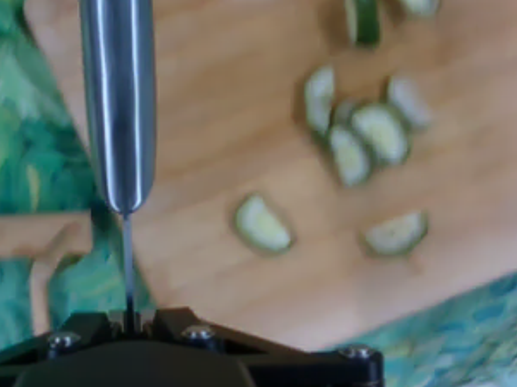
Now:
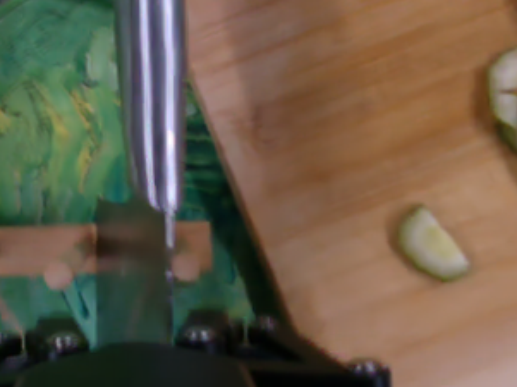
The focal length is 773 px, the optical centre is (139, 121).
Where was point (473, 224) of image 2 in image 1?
[292, 208]
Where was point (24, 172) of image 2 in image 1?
out of view
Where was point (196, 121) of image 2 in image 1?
[69, 128]
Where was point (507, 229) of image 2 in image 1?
[319, 211]
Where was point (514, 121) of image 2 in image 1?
[324, 125]
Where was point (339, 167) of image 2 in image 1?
[184, 166]
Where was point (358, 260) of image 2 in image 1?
[201, 240]
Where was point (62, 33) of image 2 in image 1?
out of view
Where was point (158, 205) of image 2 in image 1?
moved
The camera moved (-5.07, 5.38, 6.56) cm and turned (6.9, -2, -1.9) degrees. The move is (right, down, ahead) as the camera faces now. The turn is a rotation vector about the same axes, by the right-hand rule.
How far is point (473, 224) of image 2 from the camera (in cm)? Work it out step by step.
Same point in image 1: (292, 208)
Lens distortion: small
Without the rotation = (292, 208) rotated by (-6.9, 2, 1.9) degrees = (319, 311)
Shift in x = 319 - 473 = -154 px
Pixels from centre = 319 - 139 = 180 px
Depth = (focal length * move right - pixels from centre * move ahead) / shift = (773 * (-5.07) - 180 * 6.56) / (-154) = (-3919.11 - 1180.8) / (-154) = -5099.91 / (-154) = 33.1 cm
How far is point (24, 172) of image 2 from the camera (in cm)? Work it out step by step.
Same point in image 1: out of view, so can't triangulate
Estimated depth ~ 35.8 cm
